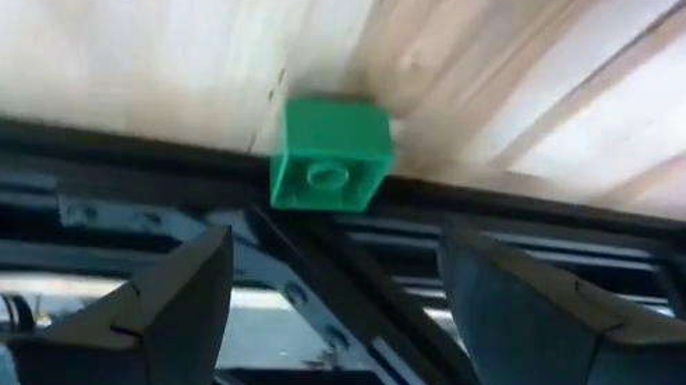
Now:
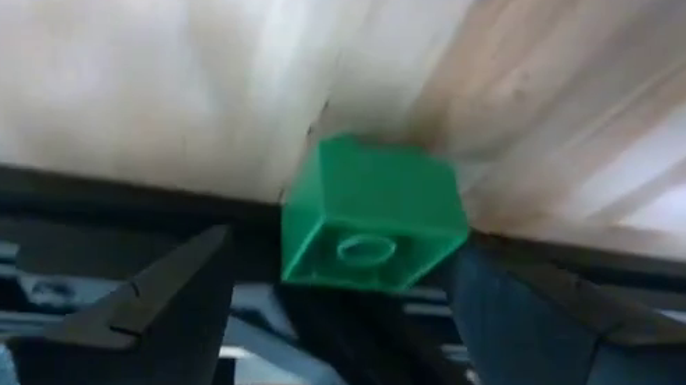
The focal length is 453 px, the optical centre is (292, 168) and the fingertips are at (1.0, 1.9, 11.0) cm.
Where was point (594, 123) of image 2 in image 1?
[472, 89]
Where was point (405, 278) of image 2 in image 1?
[362, 200]
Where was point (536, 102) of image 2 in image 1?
[428, 72]
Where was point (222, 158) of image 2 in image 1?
[207, 116]
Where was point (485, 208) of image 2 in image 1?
[407, 157]
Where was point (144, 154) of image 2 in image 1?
[150, 114]
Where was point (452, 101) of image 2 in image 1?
[370, 70]
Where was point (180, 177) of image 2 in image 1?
[176, 133]
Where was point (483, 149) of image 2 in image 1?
[397, 109]
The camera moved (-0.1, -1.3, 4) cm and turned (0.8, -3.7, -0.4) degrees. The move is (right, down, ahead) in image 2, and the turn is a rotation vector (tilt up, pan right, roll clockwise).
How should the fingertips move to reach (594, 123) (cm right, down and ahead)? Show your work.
Same point in image 1: (472, 89)
Lens distortion: small
With the camera's turn undone = (472, 89) rotated by (-0.8, 3.7, 0.4) degrees = (507, 95)
Disparity in x = 507 - 594 = -87 px
Pixels from centre = 507 - 292 = 215 px
Depth = (focal length * move right - pixels from centre * move ahead) / disparity = (453 * (-0.1) - 215 * 4) / (-87) = (-45.3 - 860) / (-87) = -905.3 / (-87) = 10.4 cm
Right of the camera = (x - centre x) * depth / focal length = (594 - 292) * 10.4 / 453 = 6.9 cm
Down from the camera = (y - centre y) * depth / focal length = (123 - 168) * 10.4 / 453 = -1.0 cm
Offset = (right, down, depth) - fingertips = (6.9, -1.0, 10.4) - (1.0, 1.9, 11.0) = (5.9, -2.9, -0.6) cm
Between the fingers? no
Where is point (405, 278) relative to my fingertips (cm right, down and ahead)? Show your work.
Same point in image 1: (362, 200)
Lens distortion: small
With the camera's turn undone = (362, 200) rotated by (-0.8, 3.7, 0.4) degrees = (392, 207)
Disparity in y = 207 - 278 = -71 px
Pixels from centre = 207 - 168 = 39 px
Depth = (focal length * move down - pixels from centre * move ahead) / disparity = (453 * (-1.3) - 39 * 4) / (-71) = (-588.9 - 156) / (-71) = -744.9 / (-71) = 10.5 cm
Right of the camera = (x - centre x) * depth / focal length = (405 - 292) * 10.5 / 453 = 2.6 cm
Down from the camera = (y - centre y) * depth / focal length = (278 - 168) * 10.5 / 453 = 2.5 cm
Offset = (right, down, depth) - fingertips = (2.6, 2.5, 10.5) - (1.0, 1.9, 11.0) = (1.6, 0.6, -0.5) cm
Between the fingers? yes
